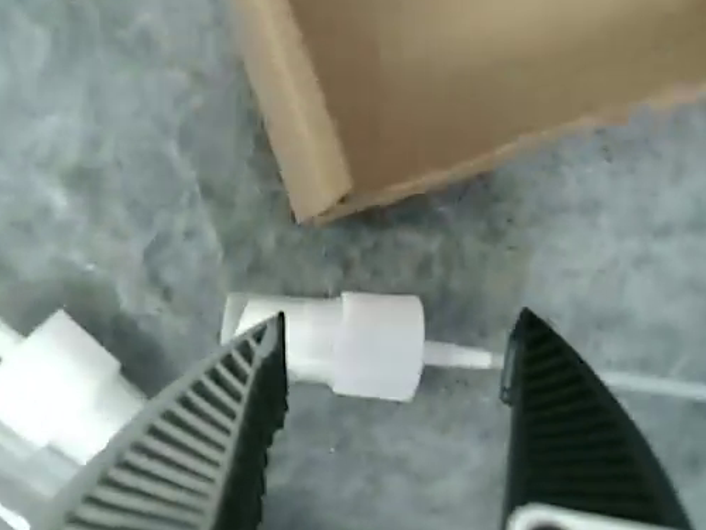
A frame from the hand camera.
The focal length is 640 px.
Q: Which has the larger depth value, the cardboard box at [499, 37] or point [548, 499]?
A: cardboard box at [499, 37]
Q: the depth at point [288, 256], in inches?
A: 5.8
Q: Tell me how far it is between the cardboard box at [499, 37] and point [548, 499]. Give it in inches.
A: 4.5
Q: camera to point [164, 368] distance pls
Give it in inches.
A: 5.6
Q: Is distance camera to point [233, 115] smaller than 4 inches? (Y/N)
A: N.
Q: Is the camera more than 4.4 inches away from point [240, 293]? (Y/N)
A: Y.
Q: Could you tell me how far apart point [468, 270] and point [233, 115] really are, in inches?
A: 2.6
